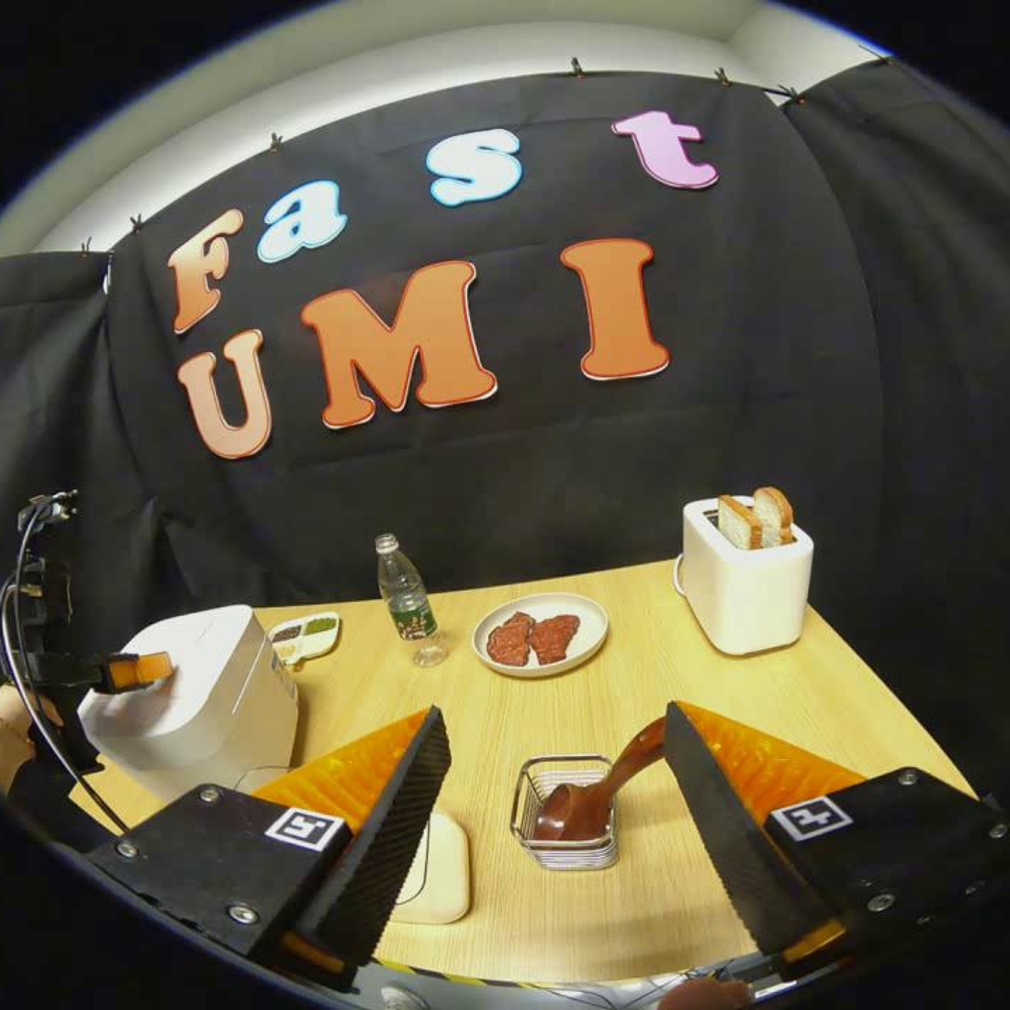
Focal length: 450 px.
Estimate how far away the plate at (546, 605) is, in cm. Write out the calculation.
True size ≈ 20.1 cm
Edge pixels: (474, 652), (607, 618)
Apparent size = √((607 - 474)² + (652 - 618)²) = 137 px
Distance = focal length × true size / apparent size = 450 × 20.1 / 137 = 66.0 cm
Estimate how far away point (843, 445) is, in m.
0.772
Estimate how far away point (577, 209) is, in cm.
64.4
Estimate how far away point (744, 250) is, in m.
0.652
